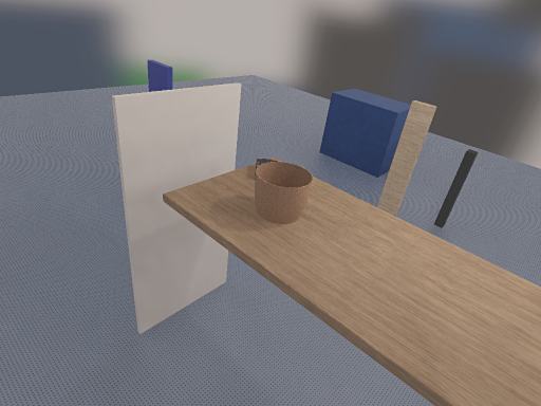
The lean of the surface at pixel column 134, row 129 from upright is 0 degrees.
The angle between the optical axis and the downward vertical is 59 degrees.
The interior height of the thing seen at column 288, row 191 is 122 mm.
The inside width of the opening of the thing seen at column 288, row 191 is 159 mm.
